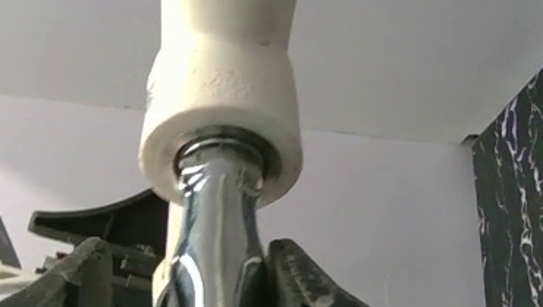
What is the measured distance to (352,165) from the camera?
95.8 centimetres

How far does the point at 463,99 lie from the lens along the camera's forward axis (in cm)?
87.7

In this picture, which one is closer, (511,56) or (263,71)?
(263,71)

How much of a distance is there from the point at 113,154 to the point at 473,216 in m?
0.518

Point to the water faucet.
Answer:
(213, 259)

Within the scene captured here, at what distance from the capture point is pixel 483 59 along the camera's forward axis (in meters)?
0.800

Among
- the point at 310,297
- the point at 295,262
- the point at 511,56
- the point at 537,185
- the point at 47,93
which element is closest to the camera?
the point at 310,297

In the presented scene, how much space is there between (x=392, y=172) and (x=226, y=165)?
0.848 meters

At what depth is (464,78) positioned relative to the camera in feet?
2.750

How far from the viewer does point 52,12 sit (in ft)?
2.526

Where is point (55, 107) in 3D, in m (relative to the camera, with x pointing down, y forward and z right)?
(-0.069, 0.940, -0.328)

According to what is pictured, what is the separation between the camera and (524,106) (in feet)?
2.616

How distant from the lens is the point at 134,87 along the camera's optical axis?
35.37 inches

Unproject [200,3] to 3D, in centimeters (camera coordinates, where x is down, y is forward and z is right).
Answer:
(-3.4, 14.6, -1.7)

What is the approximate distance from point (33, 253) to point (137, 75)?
27.8cm

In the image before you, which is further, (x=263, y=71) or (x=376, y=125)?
(x=376, y=125)

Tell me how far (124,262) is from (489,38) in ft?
1.939

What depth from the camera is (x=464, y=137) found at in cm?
96.9
